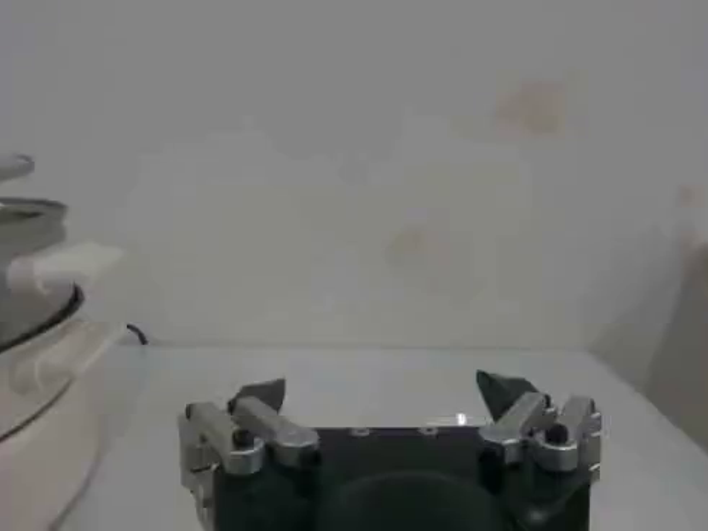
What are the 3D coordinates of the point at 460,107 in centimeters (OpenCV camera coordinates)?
(13.0, -19.1, 57.0)

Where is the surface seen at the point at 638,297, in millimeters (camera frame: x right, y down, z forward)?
(388, 44, 630)

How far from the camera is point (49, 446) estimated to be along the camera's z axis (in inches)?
12.67

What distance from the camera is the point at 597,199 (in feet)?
1.960

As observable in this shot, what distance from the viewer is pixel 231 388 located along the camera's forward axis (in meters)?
0.535

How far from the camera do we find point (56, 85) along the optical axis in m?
0.566

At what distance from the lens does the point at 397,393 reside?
527mm

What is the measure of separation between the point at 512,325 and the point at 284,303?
12.30 inches

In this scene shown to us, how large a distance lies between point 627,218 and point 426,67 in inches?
12.79

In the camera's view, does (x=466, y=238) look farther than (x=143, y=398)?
Yes

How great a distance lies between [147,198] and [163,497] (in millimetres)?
371

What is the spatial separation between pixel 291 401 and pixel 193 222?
26.5 centimetres

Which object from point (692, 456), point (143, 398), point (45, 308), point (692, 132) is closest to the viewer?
point (45, 308)

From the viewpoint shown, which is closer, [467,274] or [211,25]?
[211,25]

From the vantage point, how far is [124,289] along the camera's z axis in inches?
24.92

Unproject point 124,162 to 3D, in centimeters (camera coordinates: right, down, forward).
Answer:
(-28.6, -12.8, 59.0)

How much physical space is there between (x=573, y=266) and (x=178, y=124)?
1.761 feet

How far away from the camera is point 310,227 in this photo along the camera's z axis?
609 millimetres

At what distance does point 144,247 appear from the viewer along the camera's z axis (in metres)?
0.618

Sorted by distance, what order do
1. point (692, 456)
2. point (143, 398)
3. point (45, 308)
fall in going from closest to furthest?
point (45, 308), point (692, 456), point (143, 398)

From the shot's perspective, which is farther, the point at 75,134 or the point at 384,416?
the point at 75,134

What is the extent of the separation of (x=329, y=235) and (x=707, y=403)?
602 millimetres

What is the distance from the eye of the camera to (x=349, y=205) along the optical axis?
602 mm
